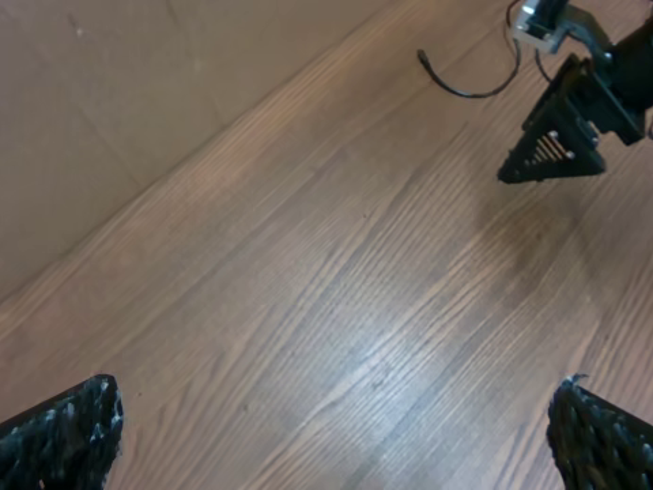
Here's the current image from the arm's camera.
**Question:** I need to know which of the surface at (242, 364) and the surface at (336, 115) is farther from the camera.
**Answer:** the surface at (336, 115)

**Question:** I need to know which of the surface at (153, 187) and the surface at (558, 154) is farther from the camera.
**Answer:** the surface at (153, 187)

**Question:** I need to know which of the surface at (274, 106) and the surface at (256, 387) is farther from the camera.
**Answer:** the surface at (274, 106)

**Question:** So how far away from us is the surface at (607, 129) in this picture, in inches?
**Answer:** 12.8 inches

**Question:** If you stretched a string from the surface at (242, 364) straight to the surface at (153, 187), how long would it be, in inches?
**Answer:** 11.4 inches

